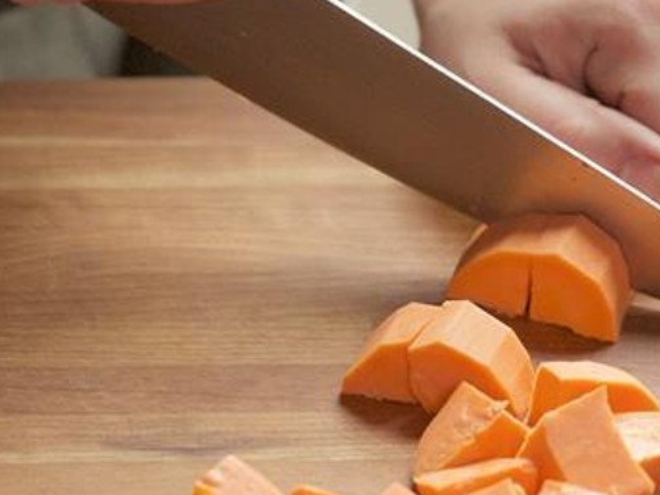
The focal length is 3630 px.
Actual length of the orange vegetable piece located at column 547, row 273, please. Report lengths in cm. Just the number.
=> 4
